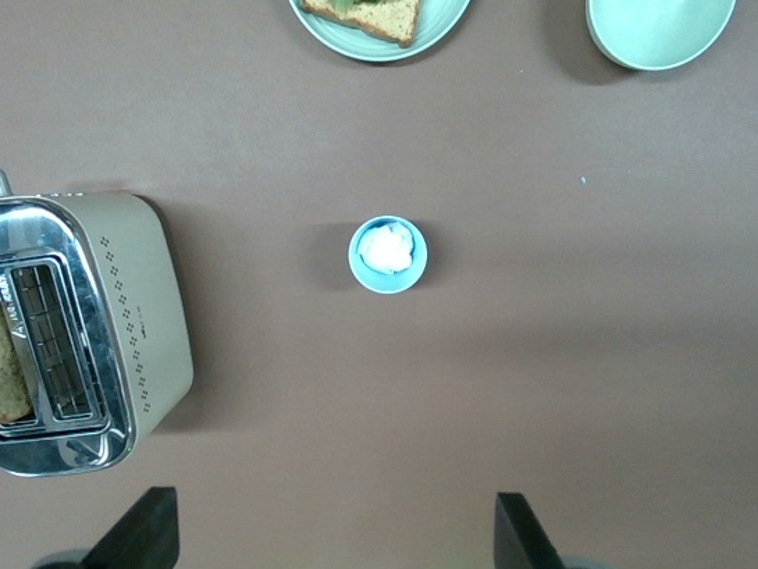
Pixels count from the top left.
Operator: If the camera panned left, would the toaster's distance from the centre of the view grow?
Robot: no
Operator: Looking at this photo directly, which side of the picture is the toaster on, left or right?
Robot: left
